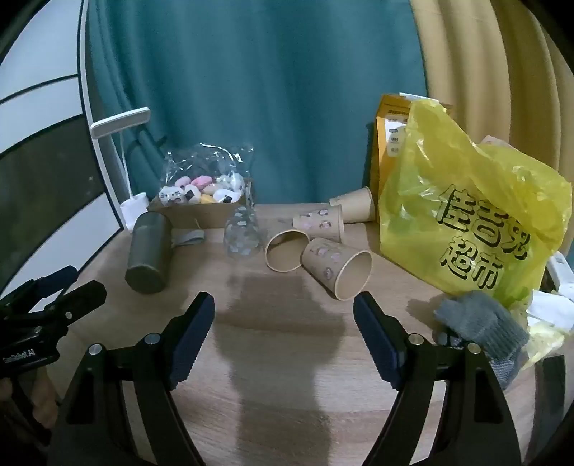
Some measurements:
How far into the scene is the yellow plastic bag at pixel (469, 215), counting from the camera? A rough figure will do. Use a full sentence.

Judging by eye, the yellow plastic bag at pixel (469, 215) is 9 inches from the camera.

What size is the cup at pixel (343, 267) along its longest edge? A rough figure will do. Use a full sentence.

At full length, the cup at pixel (343, 267) measures close to 4 inches.

Give the depth of the cup at pixel (343, 267) relative to the camera. A rough figure will do. Use a full sentence.

Along the camera's viewing axis, the cup at pixel (343, 267) is 10 inches out.

Distance of the white desk lamp at pixel (132, 208) from the lens? A rough figure will do. Use a full sentence.

The white desk lamp at pixel (132, 208) sits 20 inches from the camera.

